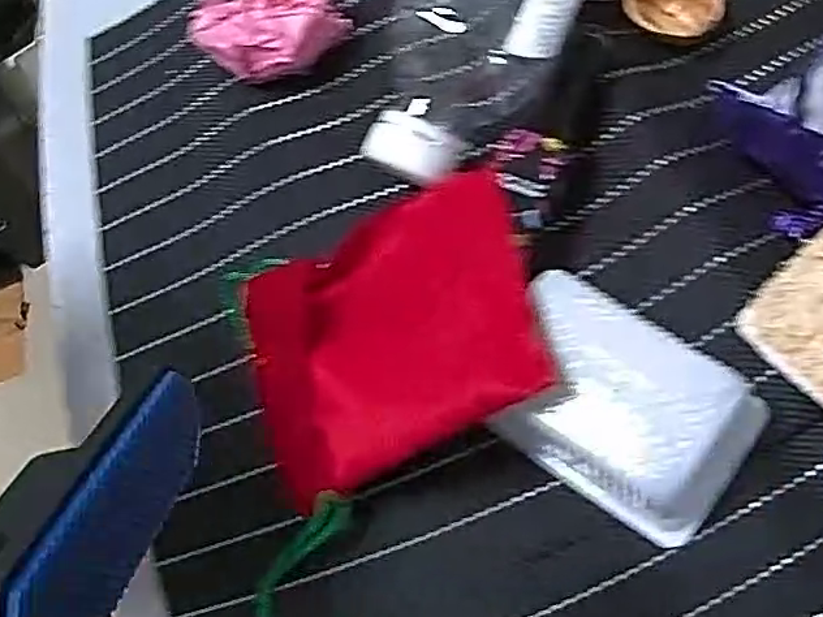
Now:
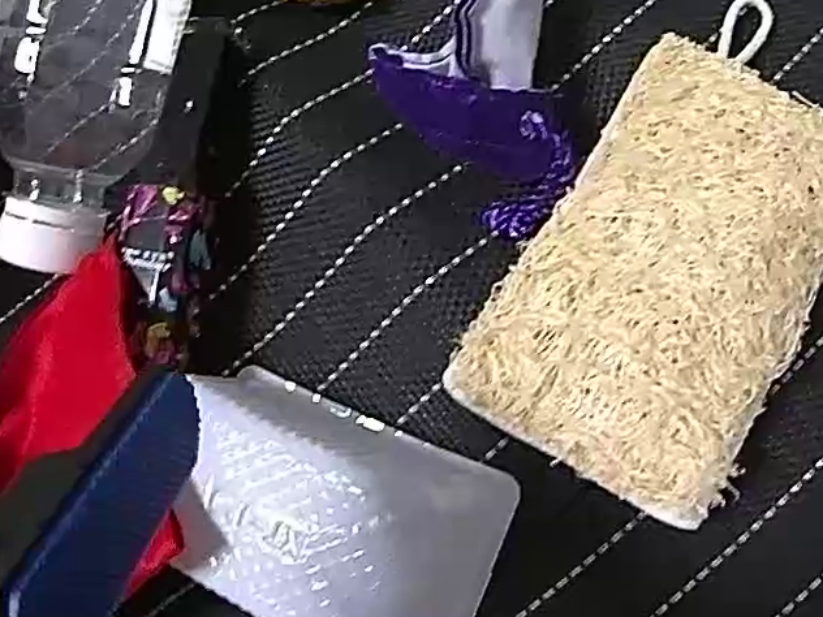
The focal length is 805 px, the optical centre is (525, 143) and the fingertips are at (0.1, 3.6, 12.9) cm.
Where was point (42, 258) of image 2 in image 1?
[416, 164]
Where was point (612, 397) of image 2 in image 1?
out of view
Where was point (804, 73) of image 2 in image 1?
out of view
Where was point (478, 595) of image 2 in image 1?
[719, 491]
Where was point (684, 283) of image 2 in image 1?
out of view
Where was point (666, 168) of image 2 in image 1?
out of view
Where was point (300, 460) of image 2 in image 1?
[652, 338]
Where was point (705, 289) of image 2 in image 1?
out of view
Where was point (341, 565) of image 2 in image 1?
[665, 418]
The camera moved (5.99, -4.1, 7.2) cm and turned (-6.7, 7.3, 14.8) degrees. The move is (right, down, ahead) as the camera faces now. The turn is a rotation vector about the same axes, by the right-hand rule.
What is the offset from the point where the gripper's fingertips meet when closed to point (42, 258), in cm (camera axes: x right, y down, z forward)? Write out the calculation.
Same point in image 1: (416, 164)
Lens distortion: too large to triangulate
Depth: about 18.6 cm
Right of the camera: about -13.0 cm
Down from the camera: about 3.1 cm
Offset = (right, down, depth) - fingertips = (-13.0, 3.1, 18.6) - (0.1, 3.6, 12.9) = (-13.1, -0.5, 5.7) cm
Would the fingertips close on that exact spot? no
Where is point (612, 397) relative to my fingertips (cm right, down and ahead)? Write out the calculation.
Same point in image 1: out of view, so can't triangulate
Depth: about 15.7 cm
Right of the camera: about 1.8 cm
Down from the camera: about 5.2 cm
Offset = (right, down, depth) - fingertips = (1.8, 5.2, 15.7) - (0.1, 3.6, 12.9) = (1.7, 1.6, 2.8) cm
Would the fingertips close on that exact spot? no
